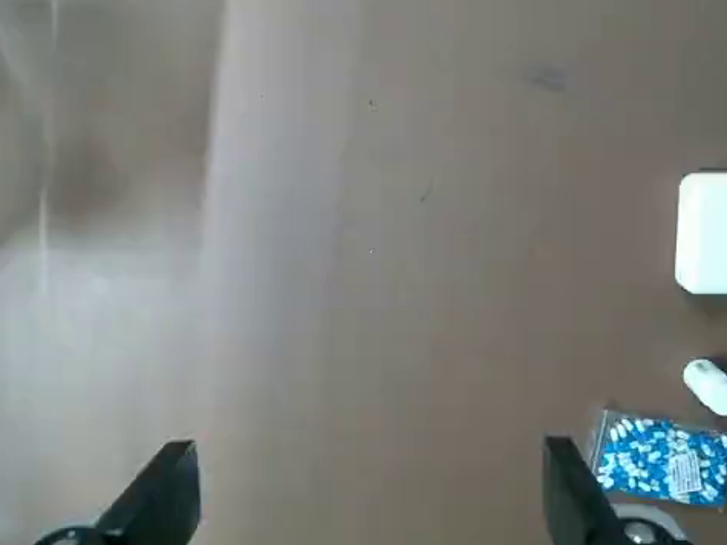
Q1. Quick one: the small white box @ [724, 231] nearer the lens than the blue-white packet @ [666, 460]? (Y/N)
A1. Y

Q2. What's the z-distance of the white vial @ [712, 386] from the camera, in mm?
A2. roughly 517 millimeters

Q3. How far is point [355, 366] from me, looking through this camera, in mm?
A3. roughly 606 millimeters

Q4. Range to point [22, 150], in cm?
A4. roughly 60.2 centimeters

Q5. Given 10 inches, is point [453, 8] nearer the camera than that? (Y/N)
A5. N

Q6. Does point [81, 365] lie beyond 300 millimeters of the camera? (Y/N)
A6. Y

